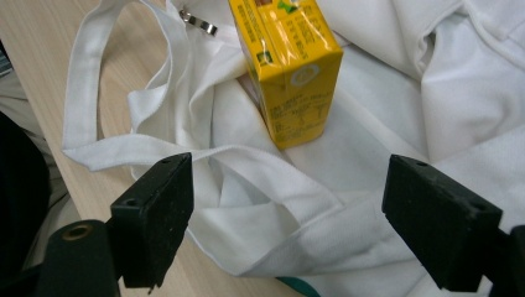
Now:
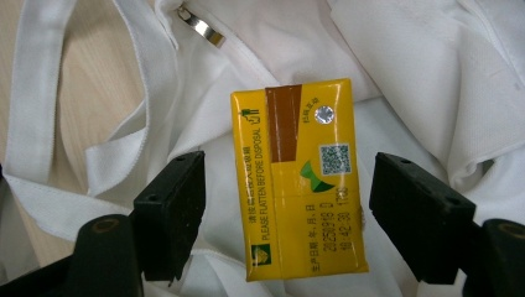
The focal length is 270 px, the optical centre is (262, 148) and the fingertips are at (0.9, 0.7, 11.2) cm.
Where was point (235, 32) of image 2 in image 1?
[225, 25]
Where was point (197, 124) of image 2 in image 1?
[209, 73]
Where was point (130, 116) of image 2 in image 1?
[157, 74]
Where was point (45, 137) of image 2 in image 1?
[90, 130]
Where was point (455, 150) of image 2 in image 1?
[406, 40]
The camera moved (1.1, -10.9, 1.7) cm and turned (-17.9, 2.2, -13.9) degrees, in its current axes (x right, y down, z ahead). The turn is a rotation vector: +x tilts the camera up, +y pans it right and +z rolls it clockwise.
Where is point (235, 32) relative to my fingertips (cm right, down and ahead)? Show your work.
Match in image 1: (225, 25)
Lens distortion: small
Without the rotation = (225, 25) rotated by (17.9, -2.2, 13.9) degrees = (254, -107)
Disparity in y = -107 − 32 = -139 px
Pixels from centre = -107 − 148 = -255 px
Depth = (focal length × move down − pixels from centre × move ahead) / disparity = (270 × (-10.9) − (-255) × 1.7) / (-139) = (-2943 − (-433.5)) / (-139) = -2509.5 / (-139) = 18.1 cm
Right of the camera = (x − centre x) × depth / focal length = (235 − 262) × 18.1 / 270 = -1.8 cm
Down from the camera = (y − centre y) × depth / focal length = (32 − 148) × 18.1 / 270 = -7.8 cm
Offset = (right, down, depth) − fingertips = (-1.8, -7.8, 18.1) − (0.9, 0.7, 11.2) = (-2.7, -8.5, 6.9) cm
Between the fingers? no
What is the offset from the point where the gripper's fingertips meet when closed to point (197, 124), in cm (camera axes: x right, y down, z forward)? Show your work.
Match in image 1: (209, 73)
Lens distortion: small
Without the rotation = (209, 73) rotated by (17.9, -2.2, 13.9) degrees = (223, -45)
Disparity in y = -45 − 124 = -169 px
Pixels from centre = -45 − 148 = -193 px
Depth = (focal length × move down − pixels from centre × move ahead) / disparity = (270 × (-10.9) − (-193) × 1.7) / (-169) = (-2943 − (-328.1)) / (-169) = -2614.9 / (-169) = 15.5 cm
Right of the camera = (x − centre x) × depth / focal length = (197 − 262) × 15.5 / 270 = -3.7 cm
Down from the camera = (y − centre y) × depth / focal length = (124 − 148) × 15.5 / 270 = -1.4 cm
Offset = (right, down, depth) − fingertips = (-3.7, -1.4, 15.5) − (0.9, 0.7, 11.2) = (-4.6, -2.1, 4.3) cm
Between the fingers? no
